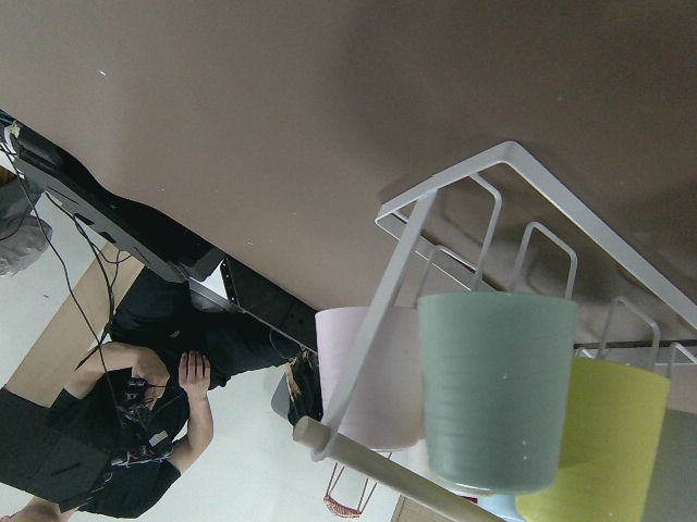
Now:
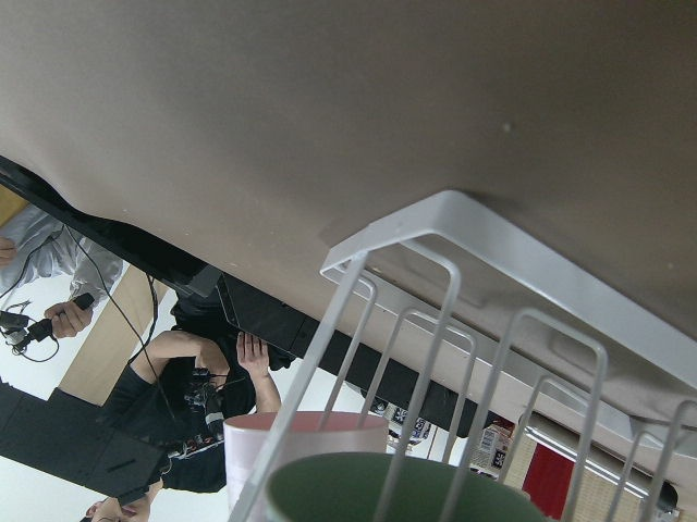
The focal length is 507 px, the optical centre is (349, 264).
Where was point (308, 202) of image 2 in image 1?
[390, 161]
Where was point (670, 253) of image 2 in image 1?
[623, 174]
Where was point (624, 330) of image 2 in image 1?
[593, 230]
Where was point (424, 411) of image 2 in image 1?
hidden
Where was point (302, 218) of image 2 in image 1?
[374, 177]
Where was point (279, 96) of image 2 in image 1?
[423, 80]
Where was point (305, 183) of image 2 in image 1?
[399, 144]
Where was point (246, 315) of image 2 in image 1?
[245, 295]
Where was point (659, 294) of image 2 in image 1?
[612, 207]
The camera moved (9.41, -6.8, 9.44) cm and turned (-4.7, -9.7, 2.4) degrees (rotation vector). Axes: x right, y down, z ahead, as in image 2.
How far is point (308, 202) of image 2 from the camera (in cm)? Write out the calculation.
Match in image 1: (390, 161)
Lens distortion: small
Corrected for the turn = (390, 161) rotated by (4.7, 9.7, -2.4) degrees = (475, 110)
Shift in x = 475 - 308 = 167 px
Pixels from centre = 475 - 349 = 126 px
Depth = (focal length * move right - pixels from centre * move ahead) / shift = (507 * 9.41 - 126 * 9.44) / 167 = (4770.87 - 1189.44) / 167 = 3581.43 / 167 = 21.4 cm
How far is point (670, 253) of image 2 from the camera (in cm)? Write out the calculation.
Match in image 1: (623, 174)
Lens distortion: small
Corrected for the turn = (623, 174) rotated by (4.7, 9.7, -2.4) degrees = (748, 102)
Shift in y = 102 - 253 = -151 px
Pixels from centre = 102 - 264 = -162 px
Depth = (focal length * move down - pixels from centre * move ahead) / shift = (507 * (-6.8) - (-162) * 9.44) / (-151) = (-3447.6 - (-1529.28)) / (-151) = -1918.32 / (-151) = 12.7 cm
